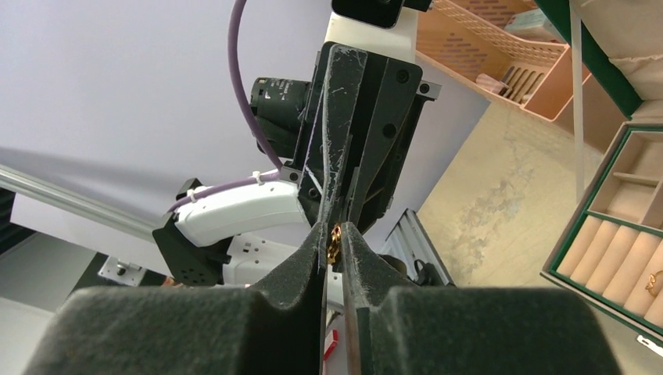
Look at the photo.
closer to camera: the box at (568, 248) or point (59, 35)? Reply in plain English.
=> Between the box at (568, 248) and point (59, 35), the one that comes first in depth is the box at (568, 248).
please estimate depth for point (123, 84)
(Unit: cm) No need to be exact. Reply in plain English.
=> From where the picture was taken, point (123, 84) is about 65 centimetres away.
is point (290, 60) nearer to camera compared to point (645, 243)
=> No.
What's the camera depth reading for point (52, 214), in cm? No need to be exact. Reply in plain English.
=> The distance between the lens and point (52, 214) is 82 centimetres.
